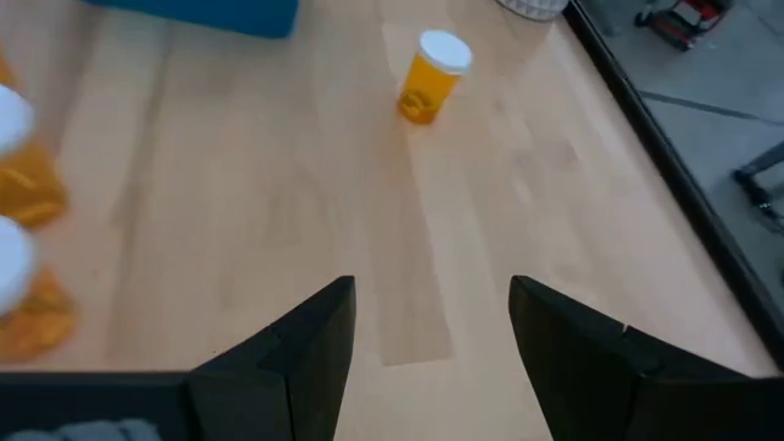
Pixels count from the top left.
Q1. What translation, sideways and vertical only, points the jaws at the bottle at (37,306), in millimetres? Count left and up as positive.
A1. (+175, -44)

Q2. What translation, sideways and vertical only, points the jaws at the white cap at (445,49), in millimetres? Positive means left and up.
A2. (-29, +74)

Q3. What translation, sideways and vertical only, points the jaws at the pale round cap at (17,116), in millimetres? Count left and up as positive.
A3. (+177, +39)

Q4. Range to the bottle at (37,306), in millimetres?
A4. 182

